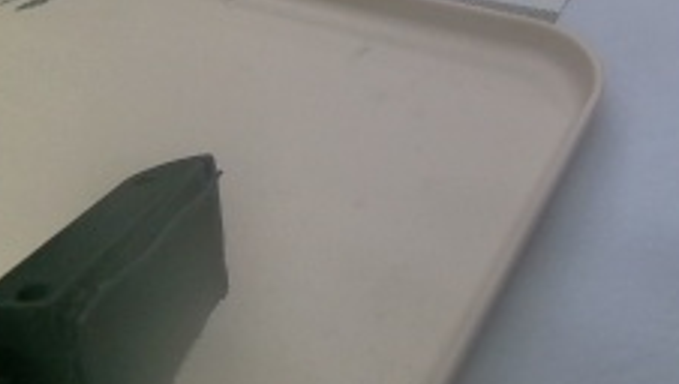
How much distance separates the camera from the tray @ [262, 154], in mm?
214 mm
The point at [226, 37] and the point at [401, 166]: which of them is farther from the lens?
The point at [226, 37]
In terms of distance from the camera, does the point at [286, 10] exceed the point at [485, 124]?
Yes
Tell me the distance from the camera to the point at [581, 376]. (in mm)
146 mm
